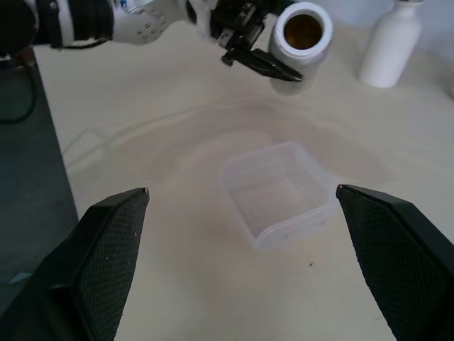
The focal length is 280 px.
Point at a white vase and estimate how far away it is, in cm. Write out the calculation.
Location: (396, 32)
Edge pixels: (372, 33), (413, 49)
Apparent size = √((413 - 372)² + (49 - 33)²) = 44 px
Physical size ≈ 7.8 cm
Depth = focal length × physical size / apparent size = 280 × 7.8 / 44 = 49.6 cm
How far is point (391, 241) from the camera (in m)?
0.071
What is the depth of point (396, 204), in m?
0.073
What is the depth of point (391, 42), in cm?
48.9
